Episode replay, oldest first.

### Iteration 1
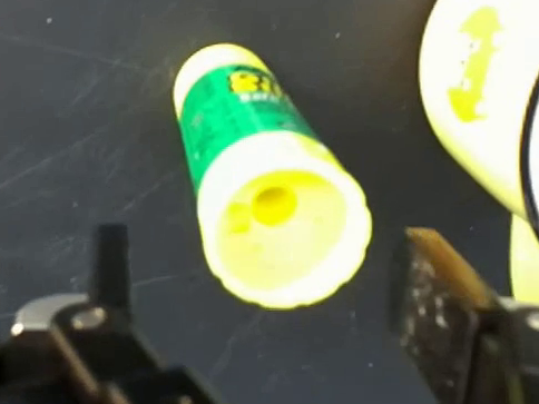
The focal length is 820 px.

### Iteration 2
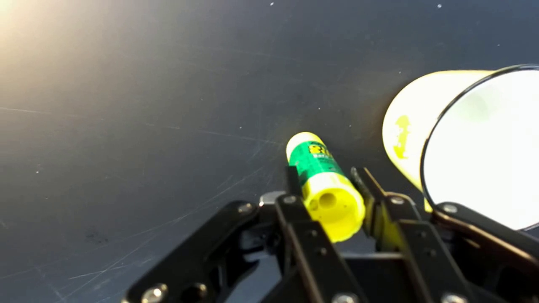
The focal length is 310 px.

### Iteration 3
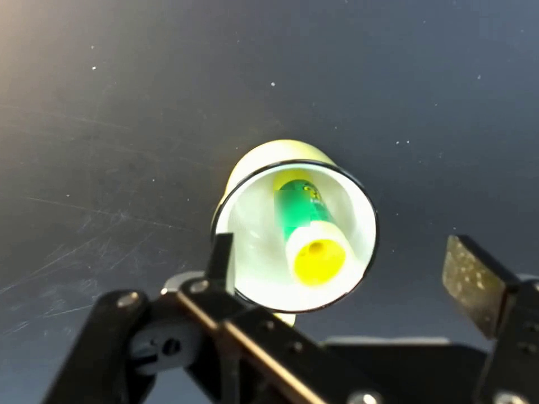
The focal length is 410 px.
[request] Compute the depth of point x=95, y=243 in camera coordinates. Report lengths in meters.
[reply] 0.320 m
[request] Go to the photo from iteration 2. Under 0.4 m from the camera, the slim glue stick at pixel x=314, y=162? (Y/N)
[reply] Y
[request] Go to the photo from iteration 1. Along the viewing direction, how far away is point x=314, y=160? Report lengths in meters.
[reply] 0.157 m
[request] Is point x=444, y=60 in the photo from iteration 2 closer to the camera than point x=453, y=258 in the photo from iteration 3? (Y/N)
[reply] N
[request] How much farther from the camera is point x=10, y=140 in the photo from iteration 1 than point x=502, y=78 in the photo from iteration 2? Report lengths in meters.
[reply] 0.098 m
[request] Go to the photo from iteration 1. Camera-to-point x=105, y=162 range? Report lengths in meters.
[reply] 0.260 m
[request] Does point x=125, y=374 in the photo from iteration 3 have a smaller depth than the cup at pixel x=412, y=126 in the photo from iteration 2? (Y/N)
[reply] Y
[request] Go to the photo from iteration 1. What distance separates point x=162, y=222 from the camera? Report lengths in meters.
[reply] 0.270 m
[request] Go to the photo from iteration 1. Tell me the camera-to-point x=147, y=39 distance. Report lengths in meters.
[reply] 0.248 m
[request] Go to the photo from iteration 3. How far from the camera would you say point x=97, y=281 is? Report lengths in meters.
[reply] 0.332 m
